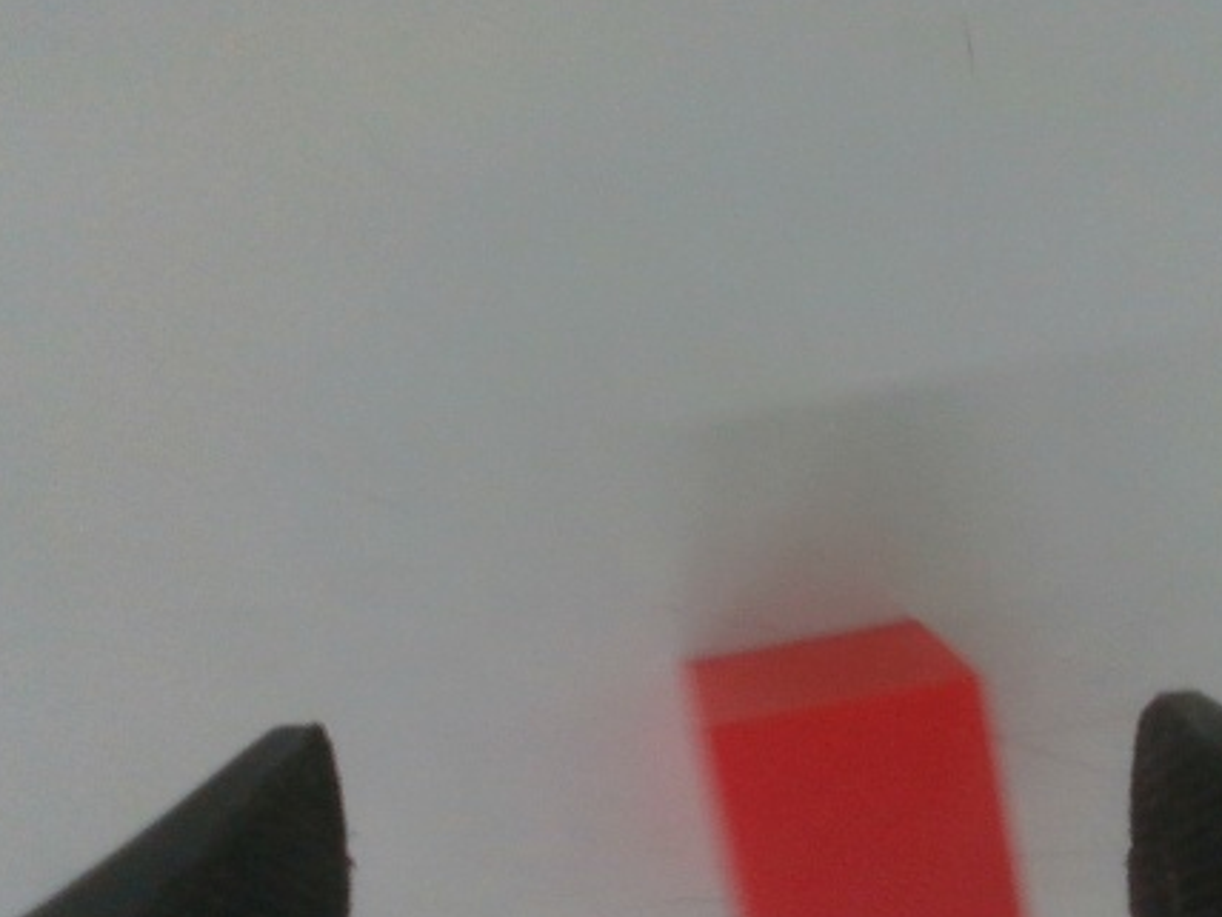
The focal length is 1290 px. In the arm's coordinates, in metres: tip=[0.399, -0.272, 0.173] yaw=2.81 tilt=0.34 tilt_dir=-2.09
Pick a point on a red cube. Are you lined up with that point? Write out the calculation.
Red cube: at (860, 798)
Going straight down, the gripper lands at: (697, 599)
Gap right in the picture ≈ 0.021 m
Gap up in the picture ≈ -0.025 m
Picture right, in the arm's axes = (cos(yaw), sin(yaw)) = (cos(2.81), sin(2.81)) = (-0.946, 0.326)
Picture up, in the arm's axes = (-sin(yaw), cos(yaw)) = (-0.326, -0.946)
Move = gap right * picture right + gap up * picture up = 0.021 * (-0.946, 0.326) + (-0.025) * (-0.326, -0.946) = (-0.012, 0.030) m
Goal = tip + move = (0.399, -0.272) + (-0.012, 0.030) = (0.387, -0.242) m
Distance to move = sqrt((-0.012)^2 + 0.030^2) = 0.032 m
Lined up (within 0.02 m)? 0.032 >= 0.02, so no
